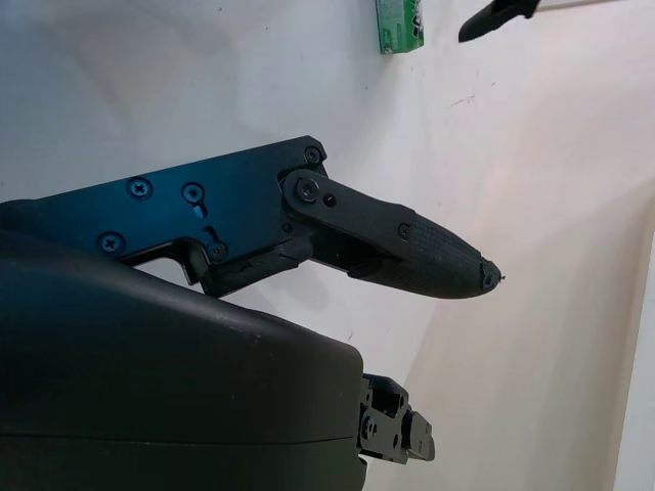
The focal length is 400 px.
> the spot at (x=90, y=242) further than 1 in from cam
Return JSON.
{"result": true}
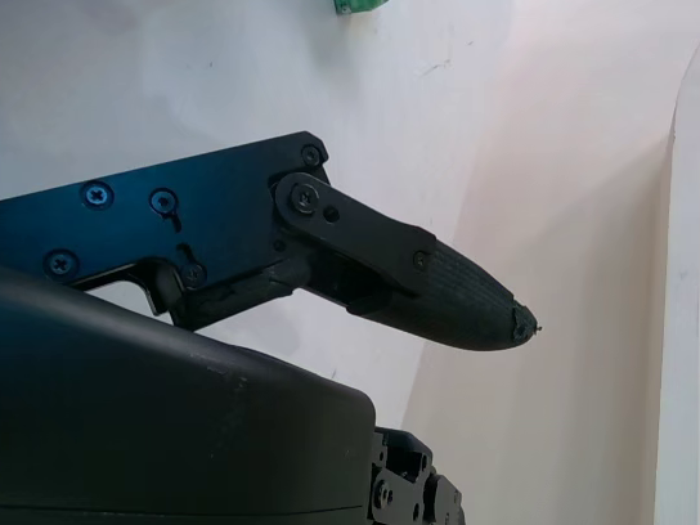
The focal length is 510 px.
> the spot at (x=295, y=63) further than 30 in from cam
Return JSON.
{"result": false}
